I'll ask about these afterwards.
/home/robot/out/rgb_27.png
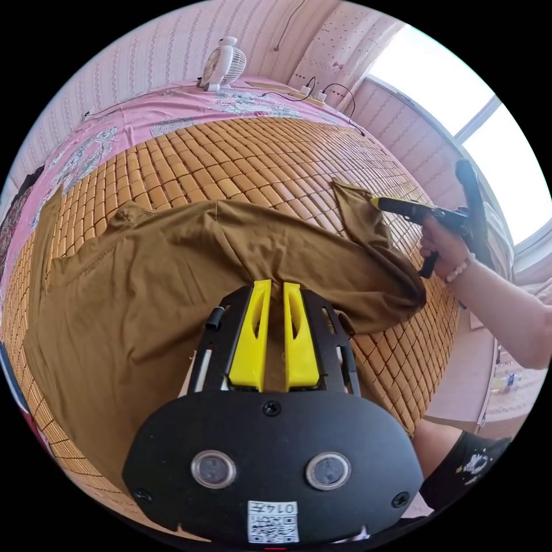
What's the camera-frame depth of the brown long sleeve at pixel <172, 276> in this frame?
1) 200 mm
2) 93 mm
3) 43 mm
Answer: 1)
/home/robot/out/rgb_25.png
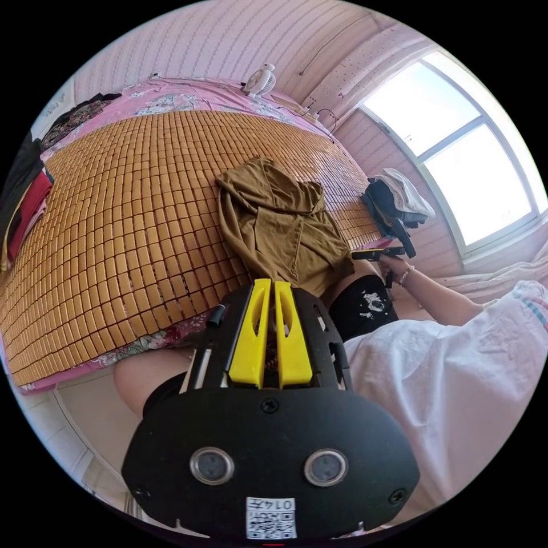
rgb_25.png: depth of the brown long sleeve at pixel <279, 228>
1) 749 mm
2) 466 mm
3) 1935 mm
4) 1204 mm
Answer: 2)
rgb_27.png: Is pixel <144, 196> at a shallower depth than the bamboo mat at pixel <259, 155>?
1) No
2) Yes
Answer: 2)
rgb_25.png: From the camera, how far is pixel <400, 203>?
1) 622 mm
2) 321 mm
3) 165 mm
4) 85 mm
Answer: 1)
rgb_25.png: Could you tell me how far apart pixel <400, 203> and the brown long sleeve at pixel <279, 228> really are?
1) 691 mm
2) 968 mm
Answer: 1)
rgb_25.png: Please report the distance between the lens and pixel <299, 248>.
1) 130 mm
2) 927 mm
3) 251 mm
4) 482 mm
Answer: 4)
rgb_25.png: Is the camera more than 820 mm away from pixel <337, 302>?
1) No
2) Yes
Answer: 1)
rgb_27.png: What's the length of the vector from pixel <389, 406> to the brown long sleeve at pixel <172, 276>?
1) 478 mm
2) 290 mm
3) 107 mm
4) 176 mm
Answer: 1)
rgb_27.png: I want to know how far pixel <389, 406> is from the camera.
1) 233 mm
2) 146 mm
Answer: 1)
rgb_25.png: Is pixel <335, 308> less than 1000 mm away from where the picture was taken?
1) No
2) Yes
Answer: 2)
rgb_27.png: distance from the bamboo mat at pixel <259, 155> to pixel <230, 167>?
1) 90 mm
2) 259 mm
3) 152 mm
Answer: 1)
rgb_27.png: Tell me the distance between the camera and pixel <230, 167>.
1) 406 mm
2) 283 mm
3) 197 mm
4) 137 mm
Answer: 2)
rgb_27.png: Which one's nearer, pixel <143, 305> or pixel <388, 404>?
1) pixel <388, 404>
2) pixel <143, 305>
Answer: 2)
